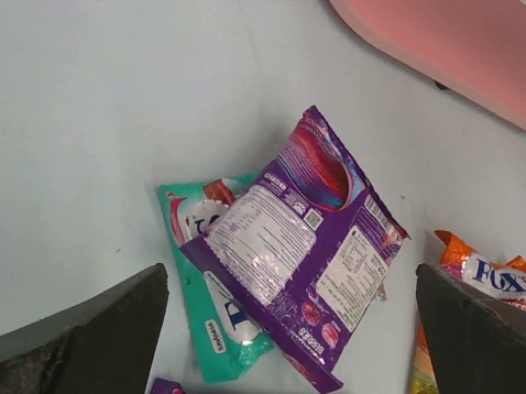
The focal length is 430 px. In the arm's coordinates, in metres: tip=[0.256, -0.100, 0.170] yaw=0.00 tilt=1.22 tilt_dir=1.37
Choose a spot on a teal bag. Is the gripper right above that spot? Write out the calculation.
Teal bag: at (205, 310)
Going straight down, the gripper lands at: (184, 308)
Offset right in the image ≈ 0.011 m
Offset up in the image ≈ -0.002 m
Image right, in the arm's axes = (cos(yaw), sin(yaw)) = (cos(0.00), sin(0.00)) = (1.000, 0.000)
Image up, in the arm's axes = (-sin(yaw), cos(yaw)) = (0.000, 1.000)
Move = offset right · image right + offset up · image up = 0.011 · (1.000, 0.000) + (-0.002) · (0.000, 1.000) = (0.011, -0.002) m
New position = tip + move = (0.256, -0.100) + (0.011, -0.002) = (0.267, -0.102) m
Distance to move = √(0.011² + (-0.002)²) = 0.011 m
Lined up (within 0.02 m)? 0.011 < 0.02, so yes
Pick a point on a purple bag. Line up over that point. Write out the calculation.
Purple bag: at (302, 240)
Going straight down, the gripper lands at: (184, 308)
Offset right in the image ≈ 0.062 m
Offset up in the image ≈ 0.042 m
Image right, in the arm's axes = (cos(yaw), sin(yaw)) = (cos(0.00), sin(0.00)) = (1.000, 0.000)
Image up, in the arm's axes = (-sin(yaw), cos(yaw)) = (0.000, 1.000)
Move = offset right · image right + offset up · image up = 0.062 · (1.000, 0.000) + 0.042 · (0.000, 1.000) = (0.062, 0.042) m
New position = tip + move = (0.256, -0.100) + (0.062, 0.042) = (0.318, -0.058) m
Distance to move = √(0.062² + 0.042²) = 0.075 m
Lined up before the move (within 0.02 m)? 0.075 ≥ 0.02, so no
